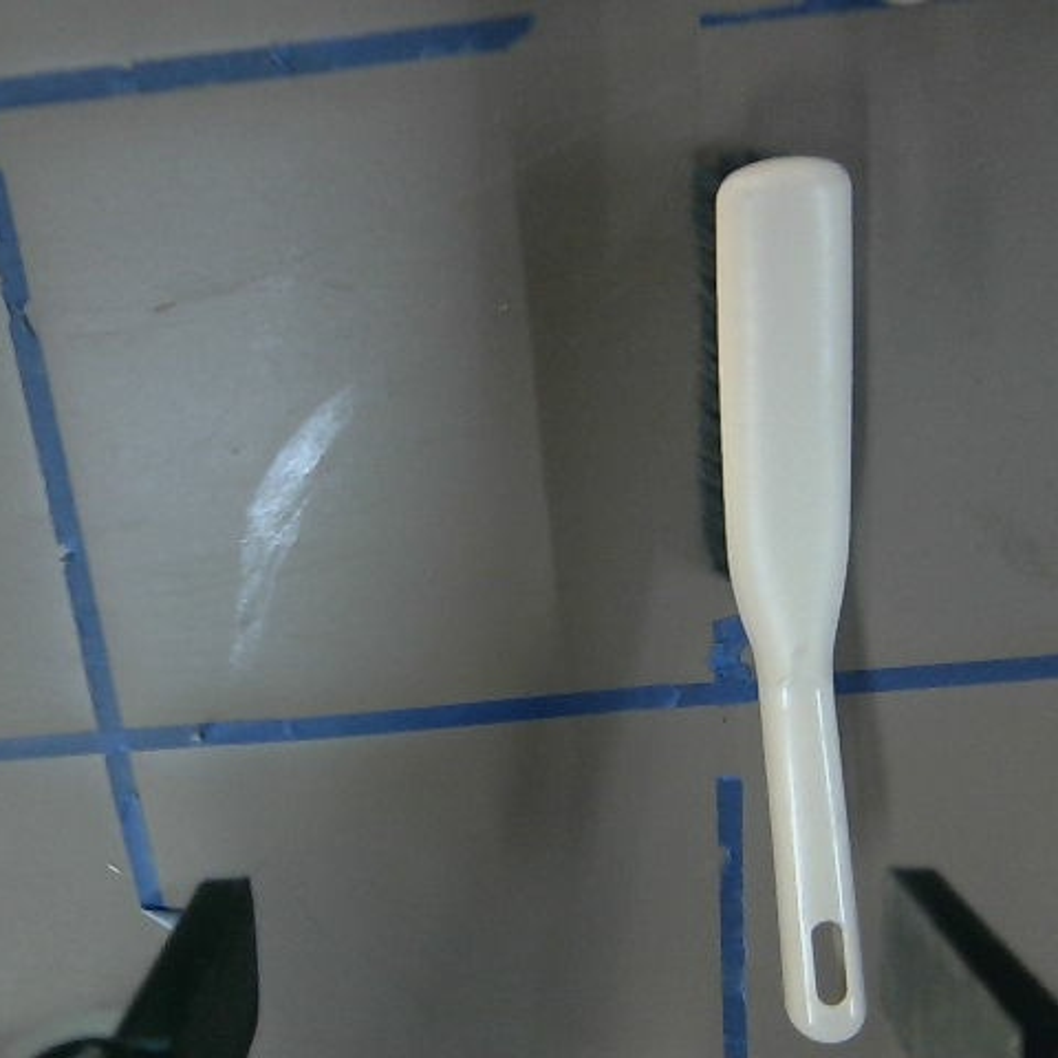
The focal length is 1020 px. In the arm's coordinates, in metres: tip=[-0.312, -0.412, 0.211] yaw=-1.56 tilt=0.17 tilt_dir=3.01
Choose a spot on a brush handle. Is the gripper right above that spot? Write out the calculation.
Brush handle: pixel (781, 210)
Where the gripper would land: (532, 524)
Offset right in the image ≈ 0.070 m
Offset up in the image ≈ 0.105 m
Image right, in the arm's axes = (cos(yaw), sin(yaw)) = (cos(-1.56), sin(-1.56)) = (0.011, -1.000)
Image up, in the arm's axes = (-sin(yaw), cos(yaw)) = (1.000, 0.011)
Move = offset right × image right + offset up × image up = 0.070 × (0.011, -1.000) + 0.105 × (1.000, 0.011) = (0.106, -0.069) m
New position = tip + move = (-0.312, -0.412) + (0.106, -0.069) = (-0.206, -0.481) m
Distance to move = √(0.106² + (-0.069)²) = 0.126 m
Lined up (within 0.02 m)? 0.126 ≥ 0.02, so no
